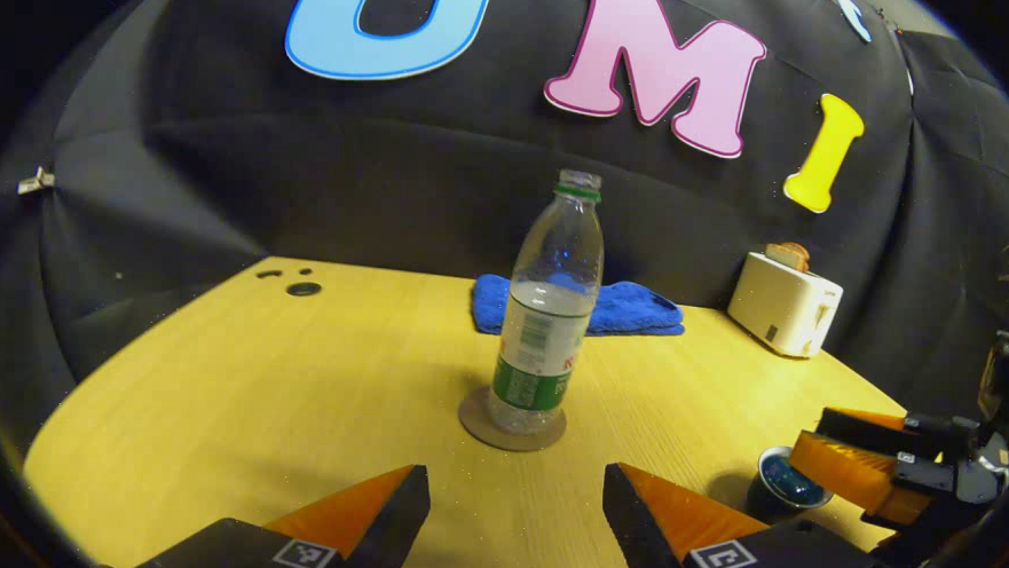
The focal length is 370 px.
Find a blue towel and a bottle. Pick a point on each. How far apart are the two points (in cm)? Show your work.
Blue towel: pixel (633, 312), depth ≈ 57.3 cm
Bottle: pixel (558, 266), depth ≈ 23.4 cm
Difference across the image ≈ 17.6 cm
Depth difference = 57.3 − 23.4 = 33.9 cm
Straight-line distance = √(difference across the image² + depth difference²) = √(17.6² + 33.9²) = 38.2 cm
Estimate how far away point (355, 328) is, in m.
0.442
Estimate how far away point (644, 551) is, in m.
0.084
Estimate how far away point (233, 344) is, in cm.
35.8
